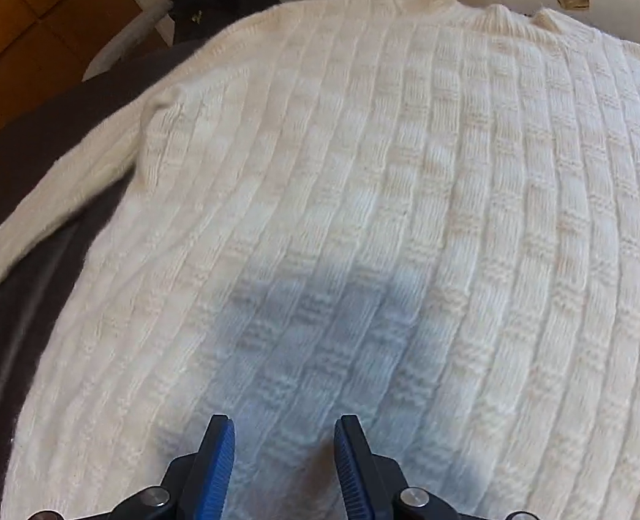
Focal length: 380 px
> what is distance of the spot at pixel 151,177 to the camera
22.6 cm
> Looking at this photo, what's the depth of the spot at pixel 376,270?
15.1 cm
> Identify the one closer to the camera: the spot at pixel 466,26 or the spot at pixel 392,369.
the spot at pixel 392,369
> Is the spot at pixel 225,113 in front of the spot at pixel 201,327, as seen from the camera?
nope
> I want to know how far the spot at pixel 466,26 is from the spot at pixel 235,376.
27.5 cm
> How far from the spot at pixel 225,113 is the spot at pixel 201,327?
14.9 cm
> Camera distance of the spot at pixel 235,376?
14.4 cm
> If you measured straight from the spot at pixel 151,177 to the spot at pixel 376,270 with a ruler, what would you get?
16.2 cm
